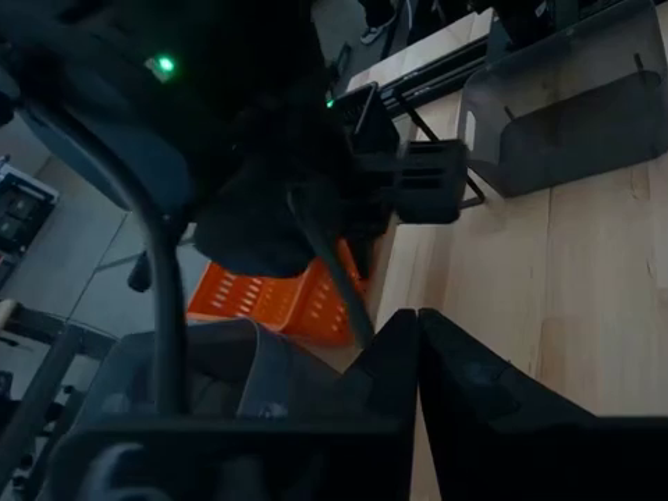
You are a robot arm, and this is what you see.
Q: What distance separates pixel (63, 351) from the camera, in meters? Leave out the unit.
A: 2.479
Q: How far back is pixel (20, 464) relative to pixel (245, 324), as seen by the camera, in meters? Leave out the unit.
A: 2.053
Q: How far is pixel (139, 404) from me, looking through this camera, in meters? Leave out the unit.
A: 0.361
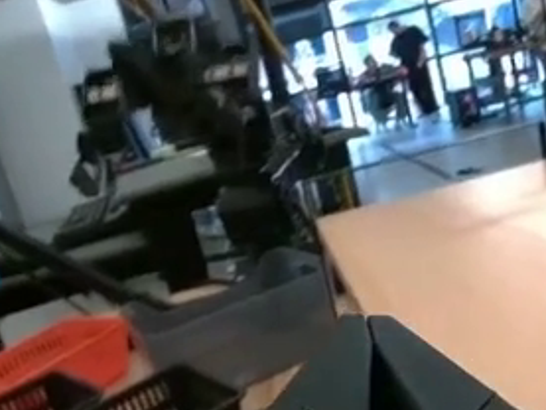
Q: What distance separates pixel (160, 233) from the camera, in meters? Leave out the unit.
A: 1.100
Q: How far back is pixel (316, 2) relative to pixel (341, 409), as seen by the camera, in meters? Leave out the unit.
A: 4.457
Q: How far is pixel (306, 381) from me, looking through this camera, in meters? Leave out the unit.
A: 0.078
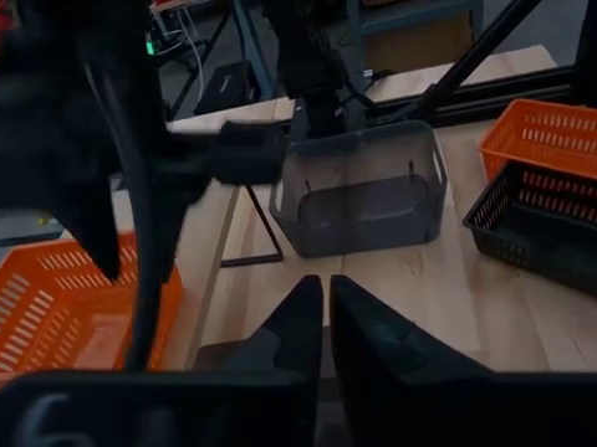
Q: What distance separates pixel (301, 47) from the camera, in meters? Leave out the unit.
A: 0.523
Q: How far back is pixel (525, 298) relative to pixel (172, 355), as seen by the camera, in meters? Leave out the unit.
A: 0.130
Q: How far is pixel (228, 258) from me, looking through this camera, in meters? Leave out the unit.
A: 0.544
